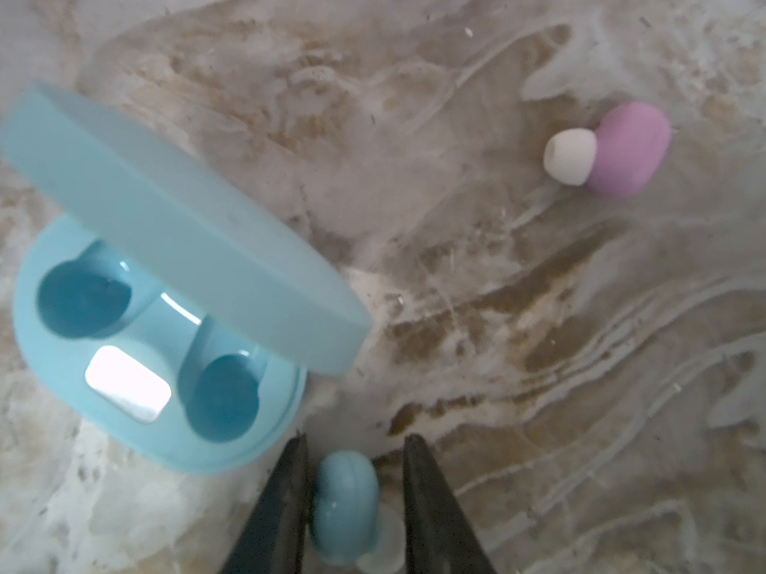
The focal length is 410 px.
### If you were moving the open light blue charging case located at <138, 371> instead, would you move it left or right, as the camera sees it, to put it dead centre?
right

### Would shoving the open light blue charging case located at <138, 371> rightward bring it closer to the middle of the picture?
yes

